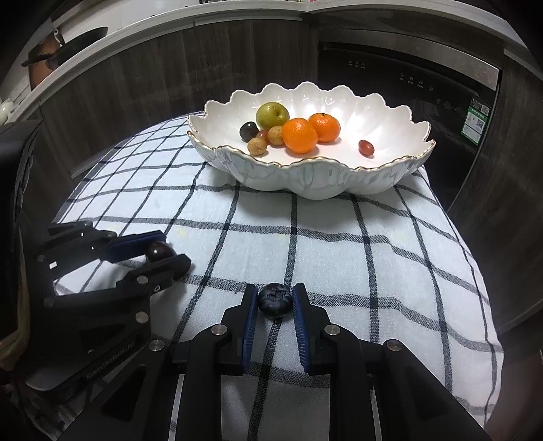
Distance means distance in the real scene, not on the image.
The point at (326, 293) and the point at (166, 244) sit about 122 mm from each other.
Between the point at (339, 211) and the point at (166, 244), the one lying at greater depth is the point at (339, 211).
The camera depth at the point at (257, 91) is 607 mm.
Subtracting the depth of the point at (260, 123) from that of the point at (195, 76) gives 221 mm.
